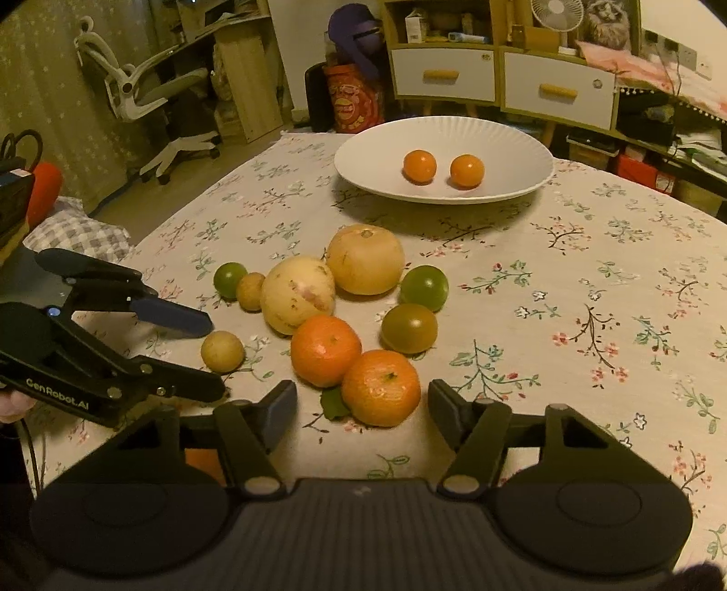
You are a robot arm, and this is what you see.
In this photo, of the orange located at (382, 388) and the pale round fruit located at (364, 257), the one closer to the camera is the orange.
The estimated width of the pale round fruit located at (364, 257) is 5.0 cm.
The span of the orange located at (382, 388) from edge to edge is 3.7 cm.
Between the white plate and the green fruit located at (228, 276), the lens is nearest to the green fruit.
